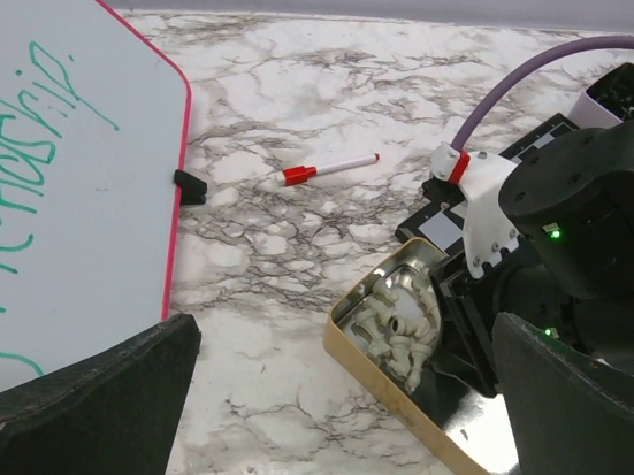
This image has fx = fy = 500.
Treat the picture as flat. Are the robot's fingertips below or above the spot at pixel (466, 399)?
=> above
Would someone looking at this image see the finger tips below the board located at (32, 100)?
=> yes
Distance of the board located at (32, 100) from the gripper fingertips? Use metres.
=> roughly 0.318 meters
